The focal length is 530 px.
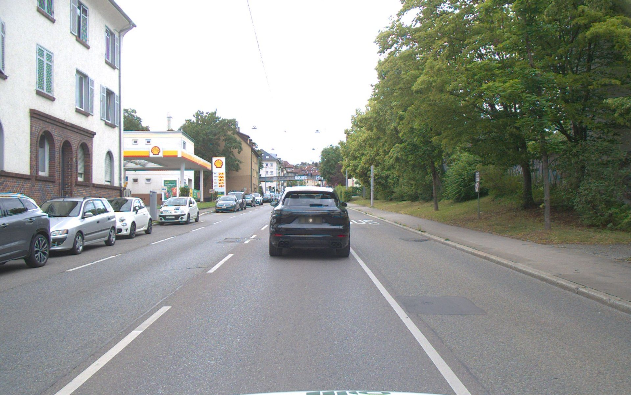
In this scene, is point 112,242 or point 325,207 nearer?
point 325,207

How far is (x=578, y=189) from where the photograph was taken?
18350 mm

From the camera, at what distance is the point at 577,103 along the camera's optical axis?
60.0ft

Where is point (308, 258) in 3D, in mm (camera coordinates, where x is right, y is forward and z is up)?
(-296, 12599, -1441)

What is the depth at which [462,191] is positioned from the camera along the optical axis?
33.3m

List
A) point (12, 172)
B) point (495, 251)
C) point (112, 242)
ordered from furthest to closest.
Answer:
point (12, 172) > point (112, 242) > point (495, 251)

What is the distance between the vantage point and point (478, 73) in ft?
58.4

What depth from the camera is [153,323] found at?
6.32 m

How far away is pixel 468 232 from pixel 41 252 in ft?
44.6

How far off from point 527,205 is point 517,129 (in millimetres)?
5371

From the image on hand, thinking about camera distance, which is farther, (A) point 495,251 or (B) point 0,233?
(A) point 495,251

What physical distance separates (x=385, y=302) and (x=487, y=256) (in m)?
6.03

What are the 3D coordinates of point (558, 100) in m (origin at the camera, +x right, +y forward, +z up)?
(8.11, 18.12, 3.04)

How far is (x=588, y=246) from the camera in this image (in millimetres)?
13908

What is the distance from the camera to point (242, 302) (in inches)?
294

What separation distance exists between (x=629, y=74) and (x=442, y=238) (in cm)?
872

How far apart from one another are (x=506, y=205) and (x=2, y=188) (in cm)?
2095

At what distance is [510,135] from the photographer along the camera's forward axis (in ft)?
70.2

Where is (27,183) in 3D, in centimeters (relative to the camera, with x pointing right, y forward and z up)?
(-1084, 1962, 39)

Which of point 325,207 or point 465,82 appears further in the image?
point 465,82

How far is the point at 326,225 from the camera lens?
1182 cm

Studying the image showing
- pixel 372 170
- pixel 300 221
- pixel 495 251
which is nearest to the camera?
pixel 300 221

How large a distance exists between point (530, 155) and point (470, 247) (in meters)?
6.41
